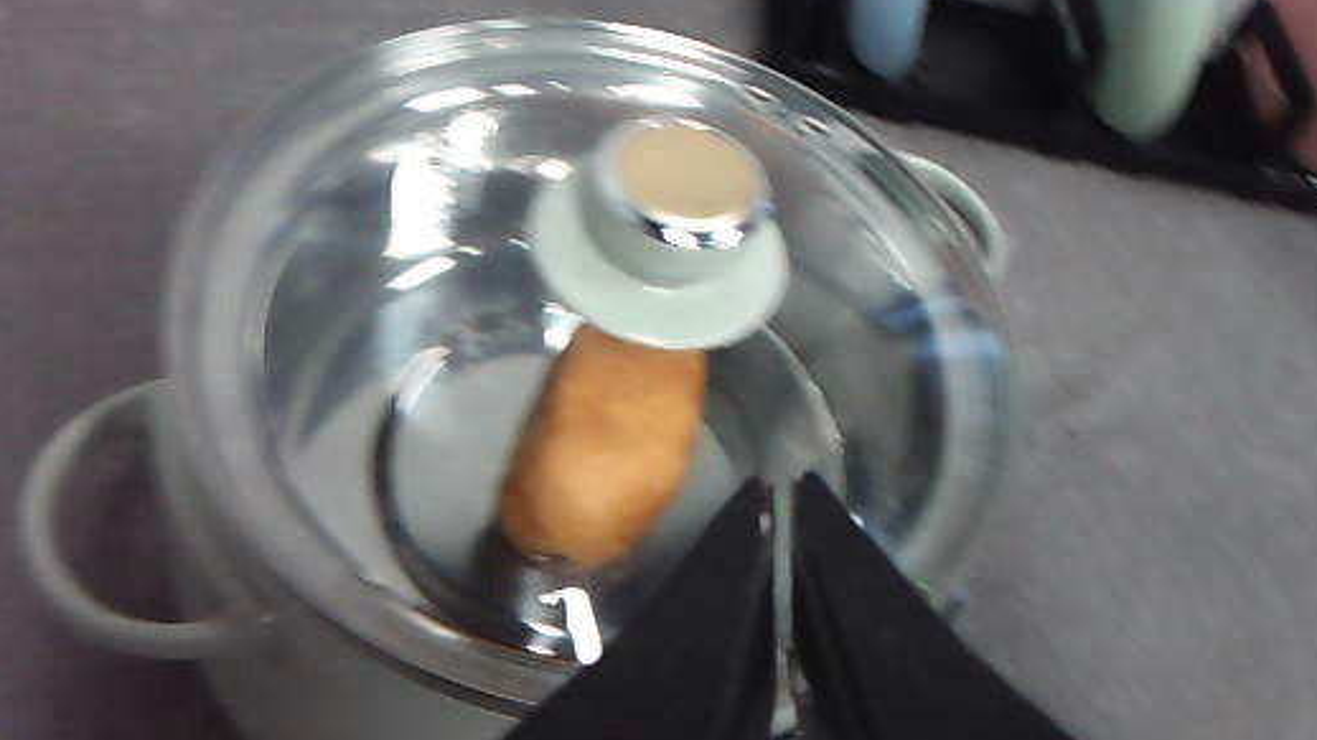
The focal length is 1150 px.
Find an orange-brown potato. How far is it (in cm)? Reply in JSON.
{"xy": [608, 436], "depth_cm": 34.8}
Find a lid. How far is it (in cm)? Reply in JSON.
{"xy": [479, 191], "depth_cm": 41.2}
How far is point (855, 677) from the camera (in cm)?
8.2
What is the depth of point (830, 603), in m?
0.09
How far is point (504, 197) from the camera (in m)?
0.42
